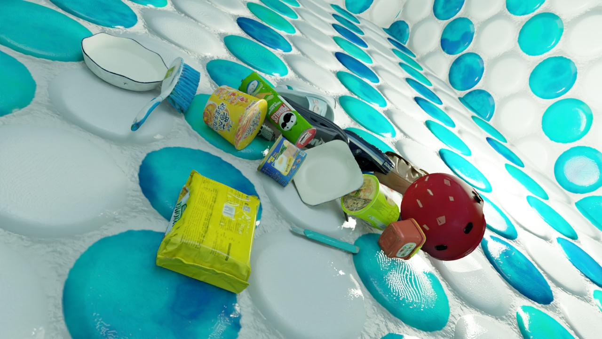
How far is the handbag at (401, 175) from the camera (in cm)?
132.8
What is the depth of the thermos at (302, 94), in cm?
143.7
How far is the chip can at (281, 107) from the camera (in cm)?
112.3
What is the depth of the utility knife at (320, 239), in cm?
95.4
